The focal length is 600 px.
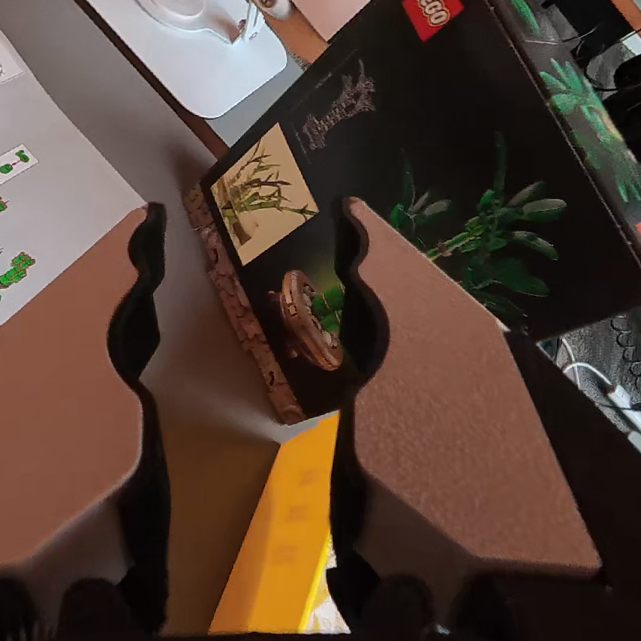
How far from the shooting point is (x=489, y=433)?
0.082m

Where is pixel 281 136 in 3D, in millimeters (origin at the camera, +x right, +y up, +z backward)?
(-28, 117, -370)

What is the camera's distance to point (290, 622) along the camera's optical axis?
11.88 inches

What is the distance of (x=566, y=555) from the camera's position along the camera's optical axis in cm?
7.0

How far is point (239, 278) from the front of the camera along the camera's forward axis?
430 millimetres

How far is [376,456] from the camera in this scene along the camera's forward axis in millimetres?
77

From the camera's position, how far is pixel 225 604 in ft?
1.204

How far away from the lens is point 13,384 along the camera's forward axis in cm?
8.2

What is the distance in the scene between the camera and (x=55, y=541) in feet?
0.212

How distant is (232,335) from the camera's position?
1.454ft
